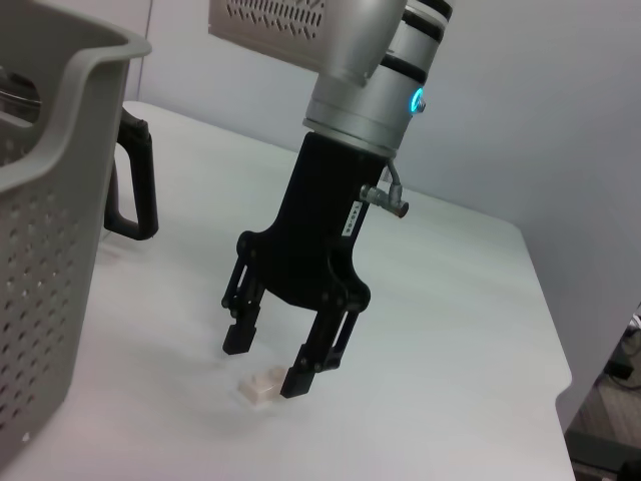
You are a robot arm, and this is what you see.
[request] Checking: how far is the cream block at 258,389 from my camera right now?
[reply] approximately 383 mm
[request] I'd like the distance from the camera to point 381,332.
[reply] approximately 490 mm
[request] Identify the one closer to the camera: point 191,435 or point 236,175.
[reply] point 191,435
[request] the camera and point 328,234 more than 480 mm apart? (Y/N)
[reply] N
[request] Which is more close to camera, point 181,357 or point 527,166?
[reply] point 181,357
